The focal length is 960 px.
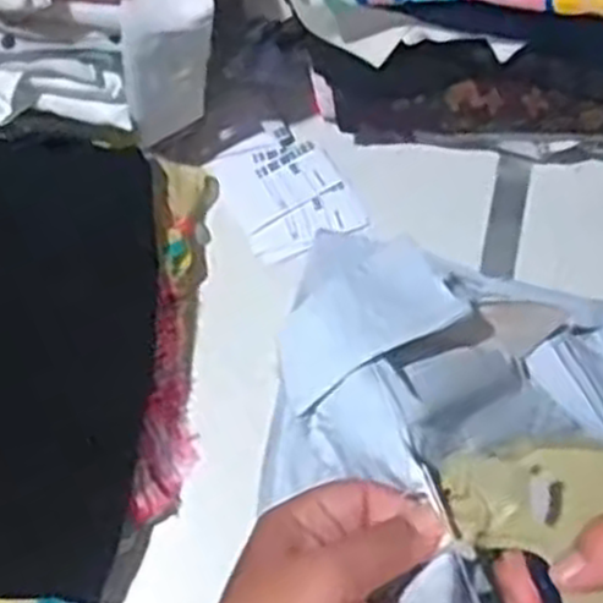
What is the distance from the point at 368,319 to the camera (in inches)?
17.99

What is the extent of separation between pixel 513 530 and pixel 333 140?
305 millimetres

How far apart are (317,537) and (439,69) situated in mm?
283

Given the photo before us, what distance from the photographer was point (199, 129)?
61.1 centimetres

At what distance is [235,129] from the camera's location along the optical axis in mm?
616

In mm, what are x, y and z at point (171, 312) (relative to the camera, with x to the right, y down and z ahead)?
(-74, 6, 551)

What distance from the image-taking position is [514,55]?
0.535m

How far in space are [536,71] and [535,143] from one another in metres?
0.064

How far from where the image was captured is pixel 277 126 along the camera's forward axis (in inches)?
24.19

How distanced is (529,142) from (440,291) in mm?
171

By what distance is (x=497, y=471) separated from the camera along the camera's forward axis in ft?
1.315

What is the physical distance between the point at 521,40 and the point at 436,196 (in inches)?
5.14

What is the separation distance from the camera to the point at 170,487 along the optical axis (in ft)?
1.782

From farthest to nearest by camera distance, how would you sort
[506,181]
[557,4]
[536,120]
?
[506,181] → [536,120] → [557,4]

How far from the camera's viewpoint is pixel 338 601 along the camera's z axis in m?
0.368

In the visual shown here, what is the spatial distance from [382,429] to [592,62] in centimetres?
24.8

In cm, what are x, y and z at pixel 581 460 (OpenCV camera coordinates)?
(11.5, 6.5, 40.0)

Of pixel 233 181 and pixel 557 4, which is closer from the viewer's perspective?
pixel 557 4

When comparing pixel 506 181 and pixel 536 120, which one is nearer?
pixel 536 120

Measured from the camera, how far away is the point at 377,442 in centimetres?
43.8

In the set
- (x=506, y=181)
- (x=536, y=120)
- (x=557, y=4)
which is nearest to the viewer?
(x=557, y=4)

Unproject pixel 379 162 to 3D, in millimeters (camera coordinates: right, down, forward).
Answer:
(51, -91, 627)
